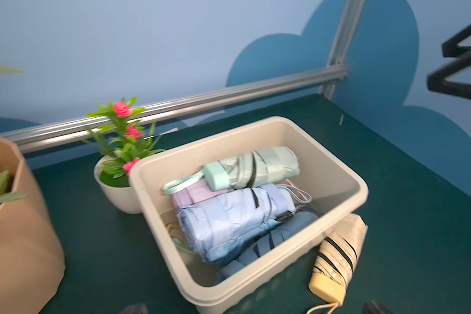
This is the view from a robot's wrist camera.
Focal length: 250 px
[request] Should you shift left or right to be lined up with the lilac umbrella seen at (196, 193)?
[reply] left
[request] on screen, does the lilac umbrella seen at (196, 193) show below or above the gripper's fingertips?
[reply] above
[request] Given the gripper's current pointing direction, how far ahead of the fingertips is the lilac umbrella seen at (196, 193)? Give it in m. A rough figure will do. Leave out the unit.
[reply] 0.23
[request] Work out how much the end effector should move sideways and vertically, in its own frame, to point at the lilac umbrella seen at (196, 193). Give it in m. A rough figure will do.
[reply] left by 0.08 / down by 0.10
